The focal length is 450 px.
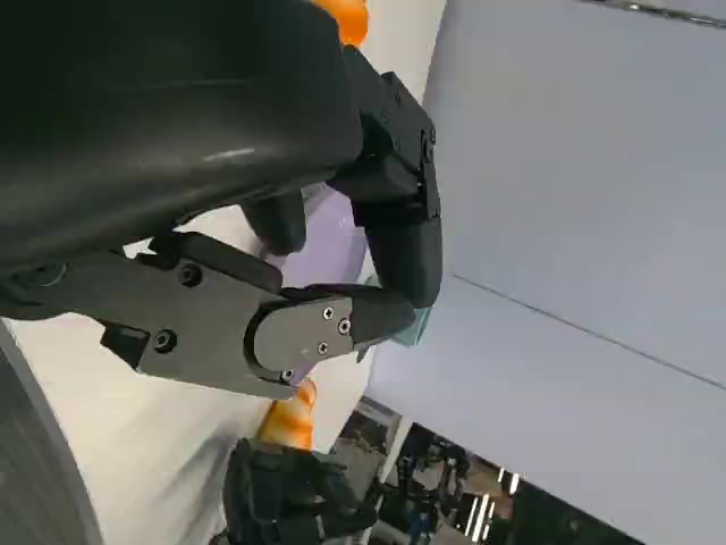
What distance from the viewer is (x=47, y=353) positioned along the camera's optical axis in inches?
7.77

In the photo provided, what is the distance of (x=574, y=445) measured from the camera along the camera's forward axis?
0.733m

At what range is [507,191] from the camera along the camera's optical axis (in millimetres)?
591

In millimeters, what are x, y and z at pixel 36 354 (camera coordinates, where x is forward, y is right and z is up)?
(192, -145, -35)

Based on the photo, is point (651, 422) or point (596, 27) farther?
point (651, 422)

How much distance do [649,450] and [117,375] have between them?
73.8 centimetres

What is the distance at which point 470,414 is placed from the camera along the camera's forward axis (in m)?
0.815

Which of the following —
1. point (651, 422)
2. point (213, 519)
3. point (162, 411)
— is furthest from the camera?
point (651, 422)

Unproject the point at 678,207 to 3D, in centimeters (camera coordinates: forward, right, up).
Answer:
(50.5, 35.4, 7.7)

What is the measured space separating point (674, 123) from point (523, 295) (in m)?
0.284

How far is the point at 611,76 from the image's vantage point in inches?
18.79

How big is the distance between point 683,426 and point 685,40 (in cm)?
50.6

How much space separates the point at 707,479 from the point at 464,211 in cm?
53.3

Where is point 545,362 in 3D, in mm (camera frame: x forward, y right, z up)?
(687, 271, -137)

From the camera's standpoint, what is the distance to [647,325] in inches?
23.05

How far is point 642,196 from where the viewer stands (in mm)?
518

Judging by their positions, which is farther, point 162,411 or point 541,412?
point 541,412

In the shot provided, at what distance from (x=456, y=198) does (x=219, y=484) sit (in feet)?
1.496

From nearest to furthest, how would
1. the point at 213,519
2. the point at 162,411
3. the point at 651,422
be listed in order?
1. the point at 162,411
2. the point at 213,519
3. the point at 651,422

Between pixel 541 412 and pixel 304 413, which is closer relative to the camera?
pixel 304 413

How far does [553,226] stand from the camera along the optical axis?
585mm

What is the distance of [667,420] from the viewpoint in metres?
0.634

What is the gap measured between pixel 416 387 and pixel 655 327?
1.366ft
